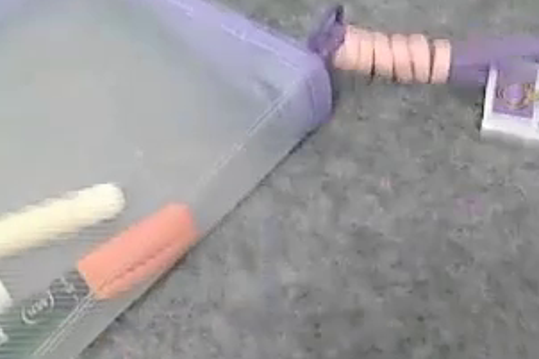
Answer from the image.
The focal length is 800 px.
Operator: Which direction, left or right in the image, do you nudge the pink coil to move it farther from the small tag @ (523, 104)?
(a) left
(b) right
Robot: a
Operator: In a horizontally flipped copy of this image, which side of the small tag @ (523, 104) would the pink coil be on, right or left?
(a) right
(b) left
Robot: a
